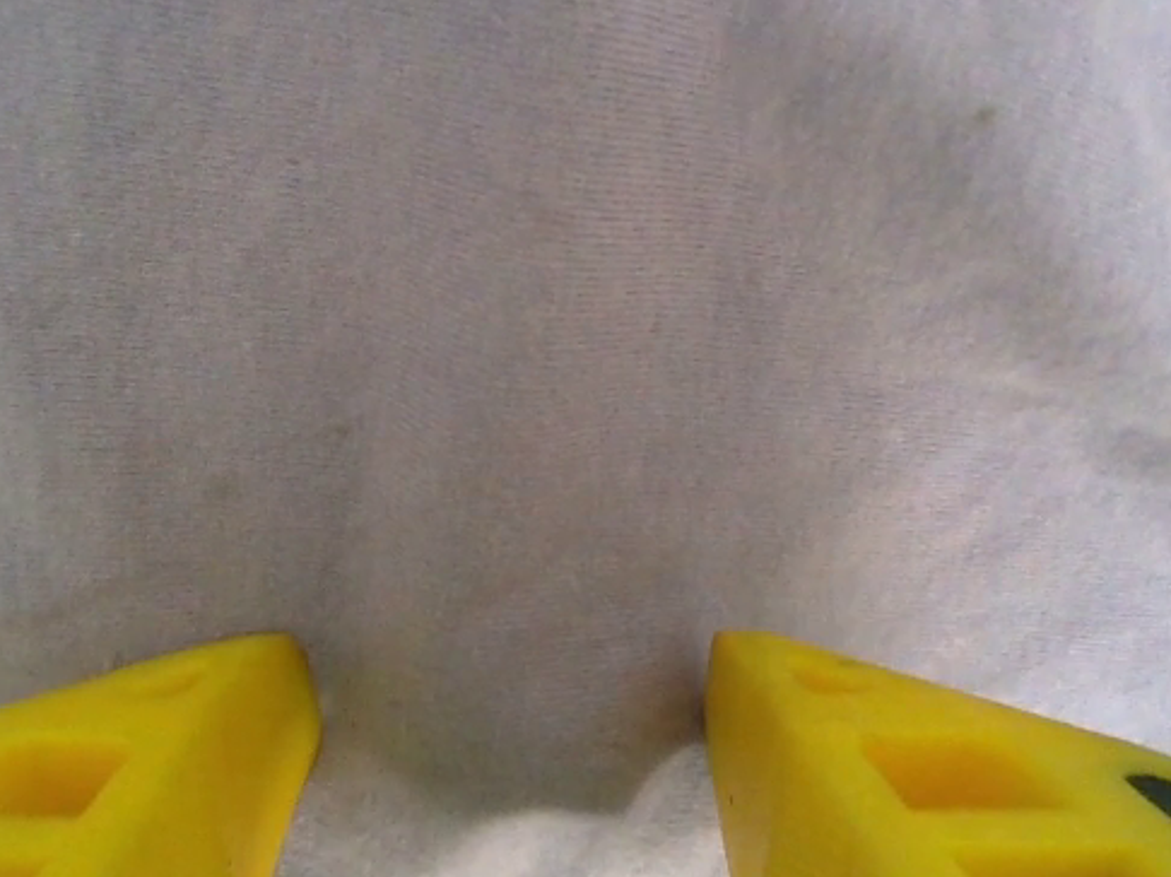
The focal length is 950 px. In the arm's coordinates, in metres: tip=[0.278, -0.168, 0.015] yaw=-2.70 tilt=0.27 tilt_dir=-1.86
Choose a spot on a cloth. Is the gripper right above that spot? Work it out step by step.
Cloth: at (526, 227)
Spot straight below the gripper: (495, 684)
Gap right in the picture: about 0.002 m
Gap up in the picture: about 0.046 m
Picture right, in the arm's axes = (cos(yaw), sin(yaw)) = (cos(-2.70), sin(-2.70)) = (-0.904, -0.427)
Picture up, in the arm's axes = (-sin(yaw), cos(yaw)) = (0.427, -0.904)
Move = gap right * picture right + gap up * picture up = 0.002 * (-0.904, -0.427) + 0.046 * (0.427, -0.904) = (0.018, -0.042) m
Target = tip + move = (0.278, -0.168) + (0.018, -0.042) = (0.296, -0.210) m
Length of the move = sqrt(0.018^2 + (-0.042)^2) = 0.046 m
Lined up (within 0.02 m)? 0.046 >= 0.02, so no
